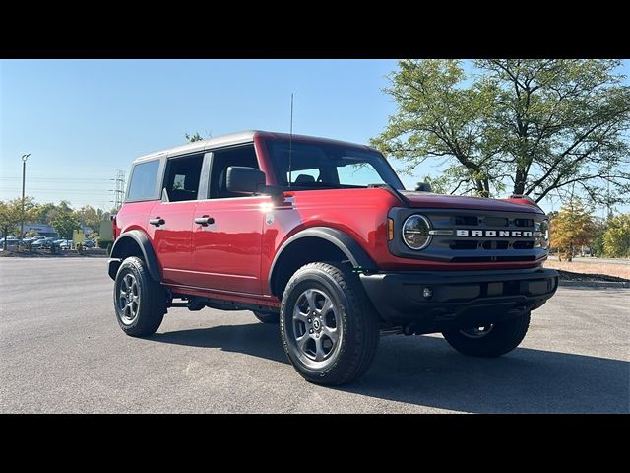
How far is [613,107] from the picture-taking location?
19891 millimetres

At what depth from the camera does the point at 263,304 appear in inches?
200

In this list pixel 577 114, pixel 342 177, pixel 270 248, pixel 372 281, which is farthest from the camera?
pixel 577 114

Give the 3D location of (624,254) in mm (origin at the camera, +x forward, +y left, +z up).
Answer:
(75438, -42586, -2505)

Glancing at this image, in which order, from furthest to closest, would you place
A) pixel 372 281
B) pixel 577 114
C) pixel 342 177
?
pixel 577 114 → pixel 342 177 → pixel 372 281

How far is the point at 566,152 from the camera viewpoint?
67.7ft

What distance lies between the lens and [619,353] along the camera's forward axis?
19.2 ft

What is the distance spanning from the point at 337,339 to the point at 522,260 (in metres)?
1.74

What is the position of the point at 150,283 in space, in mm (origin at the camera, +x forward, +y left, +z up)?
(6332, 1904, -540)

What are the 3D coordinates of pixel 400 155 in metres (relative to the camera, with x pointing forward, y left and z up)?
(22.44, -3.48, 3.32)

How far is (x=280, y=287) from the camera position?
4.86 meters

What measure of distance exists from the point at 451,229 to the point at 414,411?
4.38 ft

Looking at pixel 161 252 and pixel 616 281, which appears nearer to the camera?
pixel 161 252

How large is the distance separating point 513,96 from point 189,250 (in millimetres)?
18522

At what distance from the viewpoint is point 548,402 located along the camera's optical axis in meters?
3.85

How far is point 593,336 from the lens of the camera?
6984 millimetres

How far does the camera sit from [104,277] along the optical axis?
707 inches

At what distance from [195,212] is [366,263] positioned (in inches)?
94.2

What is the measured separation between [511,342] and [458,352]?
71cm

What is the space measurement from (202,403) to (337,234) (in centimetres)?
156

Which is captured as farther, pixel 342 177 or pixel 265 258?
pixel 342 177

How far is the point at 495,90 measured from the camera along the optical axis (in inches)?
814

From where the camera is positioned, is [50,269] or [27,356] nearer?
[27,356]
